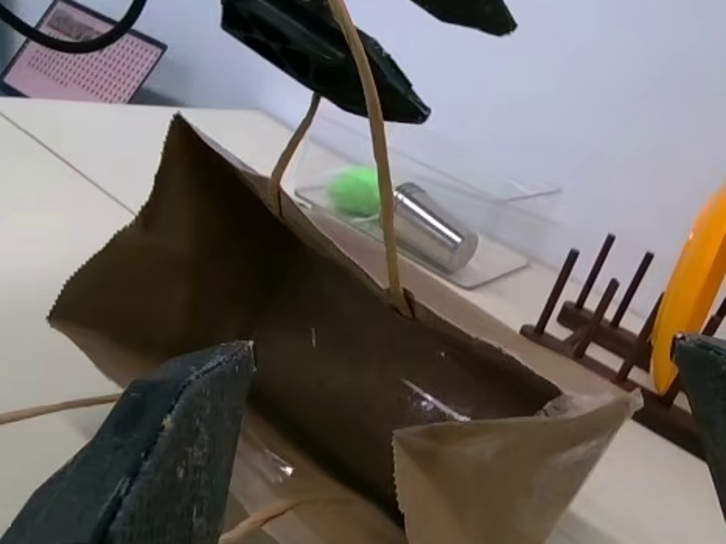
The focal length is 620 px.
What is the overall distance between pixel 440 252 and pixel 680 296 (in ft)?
0.776

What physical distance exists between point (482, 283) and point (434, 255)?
2.15 inches

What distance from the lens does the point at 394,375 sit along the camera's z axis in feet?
1.012

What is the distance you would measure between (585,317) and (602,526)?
267mm

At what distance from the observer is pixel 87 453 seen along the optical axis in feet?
0.223

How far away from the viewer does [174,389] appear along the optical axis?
7.7 cm

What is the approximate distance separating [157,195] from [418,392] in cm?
15.0

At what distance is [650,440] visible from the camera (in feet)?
1.395

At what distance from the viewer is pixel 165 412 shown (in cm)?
7.3

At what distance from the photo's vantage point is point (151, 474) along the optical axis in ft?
0.215

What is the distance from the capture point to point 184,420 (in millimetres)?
75

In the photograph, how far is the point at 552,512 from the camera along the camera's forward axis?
24.5cm

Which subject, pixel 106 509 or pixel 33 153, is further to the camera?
pixel 33 153

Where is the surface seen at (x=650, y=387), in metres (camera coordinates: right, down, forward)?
(0.229, 0.092, 0.473)

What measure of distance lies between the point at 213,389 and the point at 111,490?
0.025 m

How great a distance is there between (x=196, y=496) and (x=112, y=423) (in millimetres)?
14

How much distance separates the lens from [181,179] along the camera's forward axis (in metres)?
0.261

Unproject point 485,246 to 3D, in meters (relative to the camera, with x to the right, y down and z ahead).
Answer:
(0.129, -0.026, 0.640)

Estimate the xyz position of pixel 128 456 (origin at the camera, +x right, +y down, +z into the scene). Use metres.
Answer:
(-0.025, 0.020, 0.067)
